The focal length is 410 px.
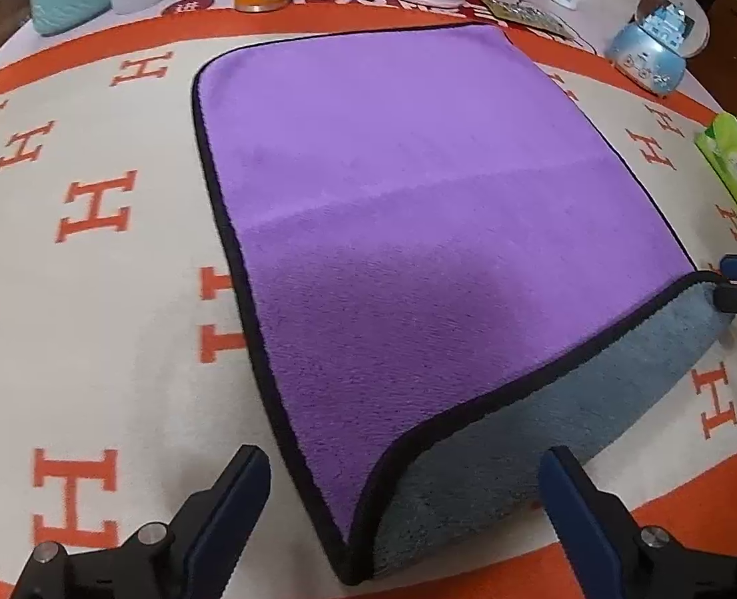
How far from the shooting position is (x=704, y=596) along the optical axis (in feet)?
0.142

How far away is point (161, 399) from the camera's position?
0.147 metres

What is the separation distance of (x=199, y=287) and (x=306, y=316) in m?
0.051

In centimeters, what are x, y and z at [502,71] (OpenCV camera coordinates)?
(10.7, -19.5, 29.4)

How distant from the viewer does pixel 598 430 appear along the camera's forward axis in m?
0.145

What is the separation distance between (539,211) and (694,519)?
0.201 meters

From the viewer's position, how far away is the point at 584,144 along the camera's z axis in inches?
10.47

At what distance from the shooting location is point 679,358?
0.173 meters

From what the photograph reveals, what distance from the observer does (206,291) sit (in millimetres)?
171

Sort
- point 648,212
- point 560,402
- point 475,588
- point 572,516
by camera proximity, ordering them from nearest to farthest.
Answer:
point 572,516
point 475,588
point 560,402
point 648,212

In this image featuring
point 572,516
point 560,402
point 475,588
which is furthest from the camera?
point 560,402

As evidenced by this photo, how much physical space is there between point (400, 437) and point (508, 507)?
0.048 m

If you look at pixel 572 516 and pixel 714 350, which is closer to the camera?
pixel 572 516

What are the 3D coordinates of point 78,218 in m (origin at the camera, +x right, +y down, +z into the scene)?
(-0.158, -0.049, 0.180)

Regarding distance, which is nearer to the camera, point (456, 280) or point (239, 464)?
point (239, 464)

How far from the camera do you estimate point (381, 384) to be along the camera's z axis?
0.159 m

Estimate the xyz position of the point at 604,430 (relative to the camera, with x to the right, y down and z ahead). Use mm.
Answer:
(99, 53, 146)

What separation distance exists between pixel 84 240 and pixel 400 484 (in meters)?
0.190

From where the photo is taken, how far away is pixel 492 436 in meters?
0.139

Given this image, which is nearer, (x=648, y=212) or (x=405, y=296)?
(x=405, y=296)

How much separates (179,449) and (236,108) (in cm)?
19.3

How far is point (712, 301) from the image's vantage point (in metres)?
0.196

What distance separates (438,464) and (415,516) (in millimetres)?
20
